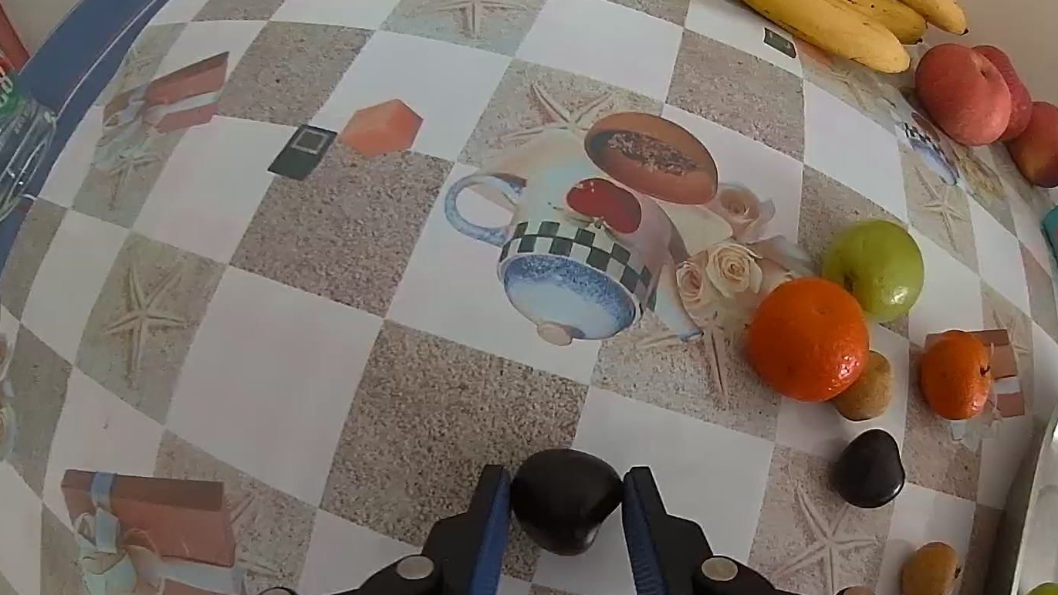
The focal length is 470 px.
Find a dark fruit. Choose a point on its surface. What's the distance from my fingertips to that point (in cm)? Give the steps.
Where the fingertips would meet: at (560, 477), depth ≈ 13.1 cm
Dark fruit: at (562, 494), depth ≈ 11.3 cm
Forward = object depth - fingertip depth = 11.3 - 13.1 = -1.8 cm
Right of the fingertips ≈ 0.1 cm
Down from the fingertips ≈ 0.0 cm
Distance = √(forward² + right² + down²) = √((-1.8)² + 0.1² + 0.0²) = 1.8 cm
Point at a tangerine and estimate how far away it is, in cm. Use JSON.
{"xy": [807, 344], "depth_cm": 12.6}
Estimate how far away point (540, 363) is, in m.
0.14
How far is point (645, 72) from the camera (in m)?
0.18
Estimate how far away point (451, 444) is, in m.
0.13
